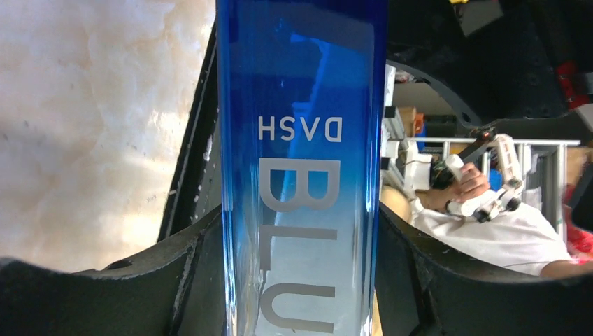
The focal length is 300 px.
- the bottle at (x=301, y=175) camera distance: 10.4 centimeters
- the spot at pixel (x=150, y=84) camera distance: 17.1 centimeters
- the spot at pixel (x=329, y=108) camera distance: 10.2 centimeters
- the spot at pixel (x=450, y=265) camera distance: 7.1 centimeters
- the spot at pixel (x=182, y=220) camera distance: 20.0 centimeters
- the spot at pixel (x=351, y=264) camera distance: 10.7 centimeters
